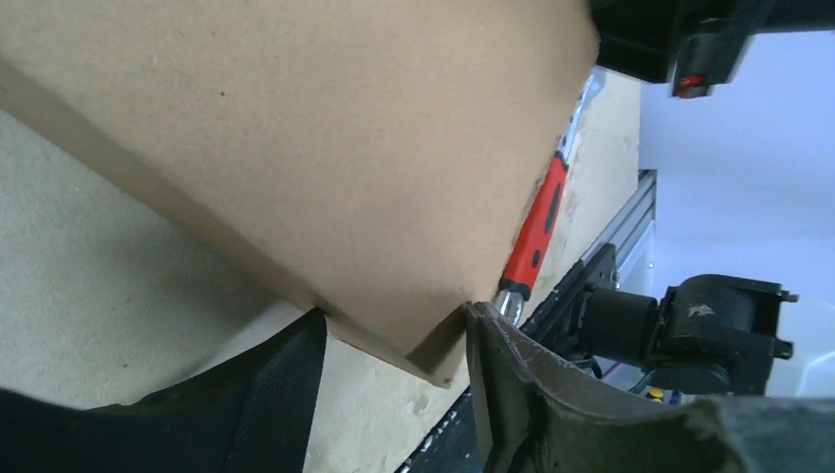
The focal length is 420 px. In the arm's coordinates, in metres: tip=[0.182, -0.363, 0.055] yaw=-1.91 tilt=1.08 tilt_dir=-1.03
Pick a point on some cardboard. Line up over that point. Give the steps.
Cardboard: pixel (332, 130)
Where the gripper would land: (401, 309)
Offset right in the image ~ -0.038 m
Offset up in the image ~ 0.056 m
Image right, in the arm's axes = (cos(yaw), sin(yaw)) = (cos(-1.91), sin(-1.91)) = (-0.333, -0.943)
Image up, in the arm's axes = (-sin(yaw), cos(yaw)) = (0.943, -0.333)
Move = offset right * image right + offset up * image up = -0.038 * (-0.333, -0.943) + 0.056 * (0.943, -0.333) = (0.065, 0.017) m
Goal = tip + move = (0.182, -0.363) + (0.065, 0.017) = (0.247, -0.346) m
Distance to move = sqrt(0.065**2 + 0.017**2) = 0.067 m
Lined up already (within 0.02 m)? 0.067 >= 0.02, so no
